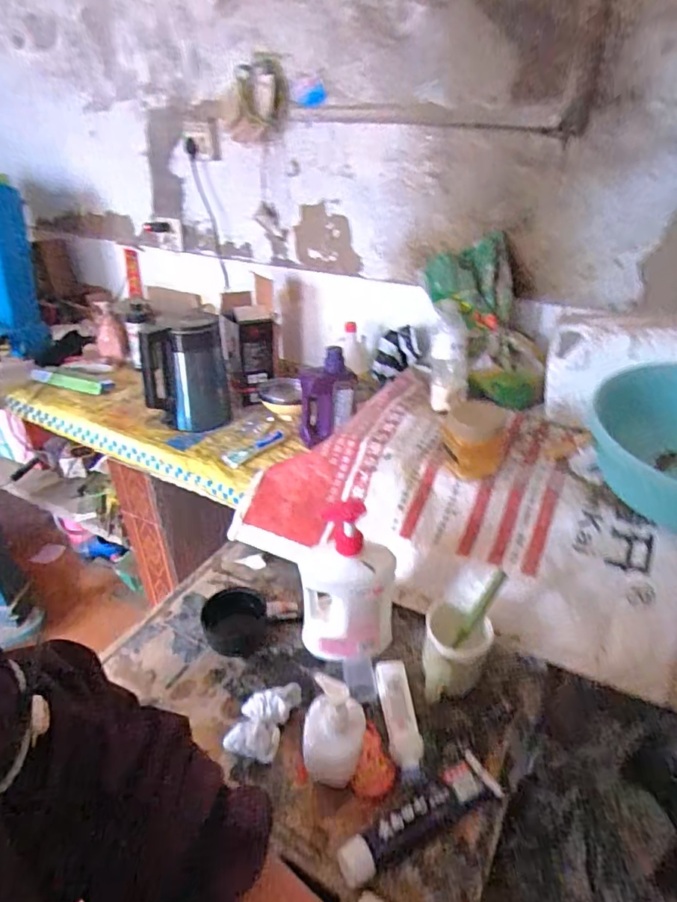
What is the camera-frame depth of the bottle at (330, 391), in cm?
107.7
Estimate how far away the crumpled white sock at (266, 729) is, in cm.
63.5
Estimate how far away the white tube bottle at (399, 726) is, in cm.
63.4
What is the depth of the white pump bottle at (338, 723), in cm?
56.2
